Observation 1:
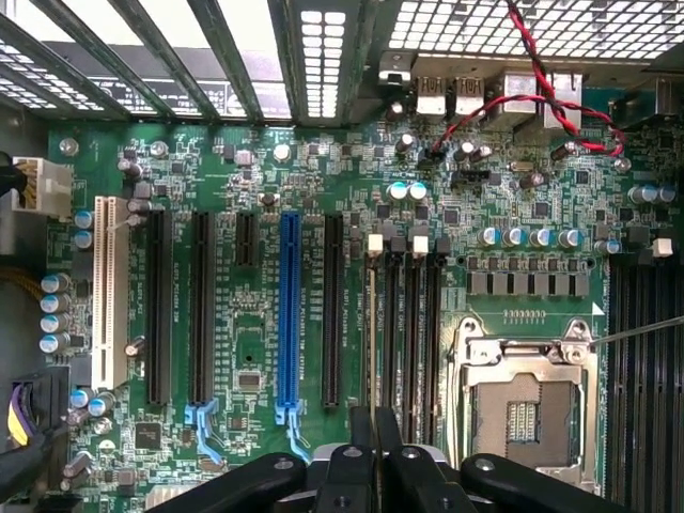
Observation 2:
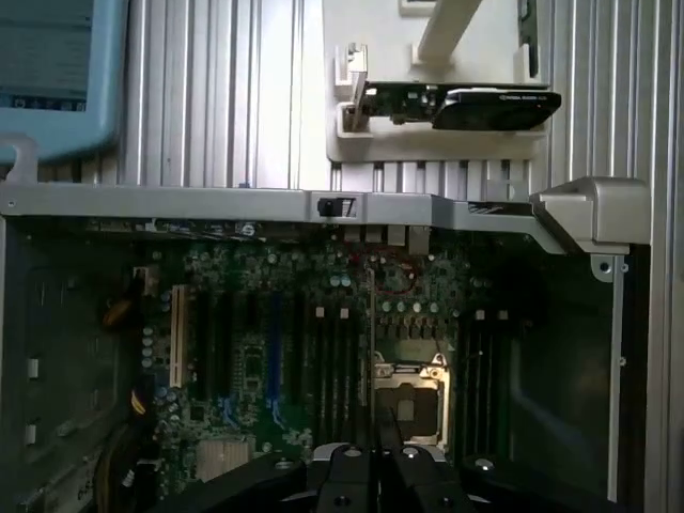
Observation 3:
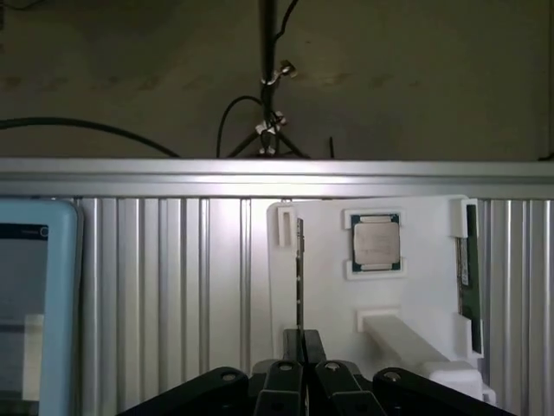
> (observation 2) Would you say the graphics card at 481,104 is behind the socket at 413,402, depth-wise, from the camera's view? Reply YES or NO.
NO
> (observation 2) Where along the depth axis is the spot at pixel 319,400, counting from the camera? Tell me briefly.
Maybe 36.9 centimetres.
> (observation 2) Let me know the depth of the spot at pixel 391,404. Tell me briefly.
Roughly 36.9 centimetres from the viewpoint.
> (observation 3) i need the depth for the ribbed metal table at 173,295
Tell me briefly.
It's roughly 32.6 centimetres from the lens.
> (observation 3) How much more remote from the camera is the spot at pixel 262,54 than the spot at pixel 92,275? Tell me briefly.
My estimate is 9.3 centimetres.
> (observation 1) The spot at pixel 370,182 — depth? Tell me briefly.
Looks like 20.6 centimetres.
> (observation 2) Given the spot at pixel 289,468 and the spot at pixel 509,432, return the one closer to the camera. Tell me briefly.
The closer one is the spot at pixel 289,468.
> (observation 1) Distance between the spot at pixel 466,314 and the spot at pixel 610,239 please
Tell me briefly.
About 8.2 centimetres apart.
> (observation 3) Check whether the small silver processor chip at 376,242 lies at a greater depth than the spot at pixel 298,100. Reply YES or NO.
NO
